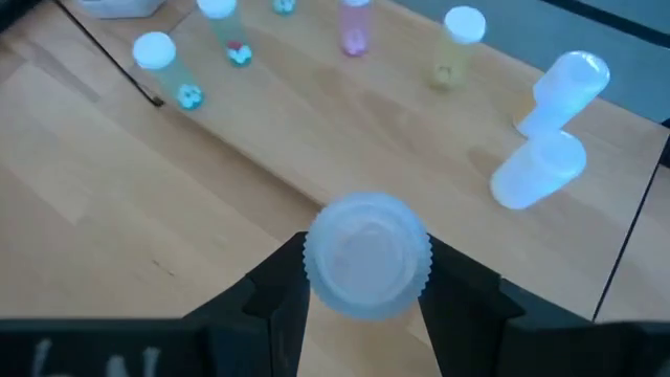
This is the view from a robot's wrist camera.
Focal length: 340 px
- width of the white bottle in scene: 3.2 centimetres.
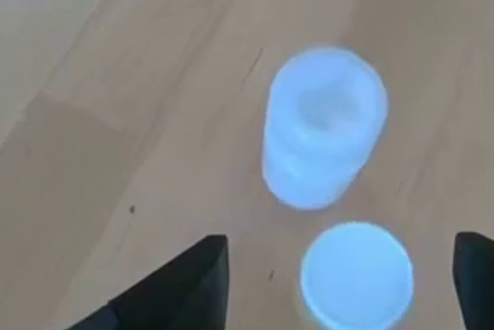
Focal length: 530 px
- width of the bottle in scene: 2.6 centimetres.
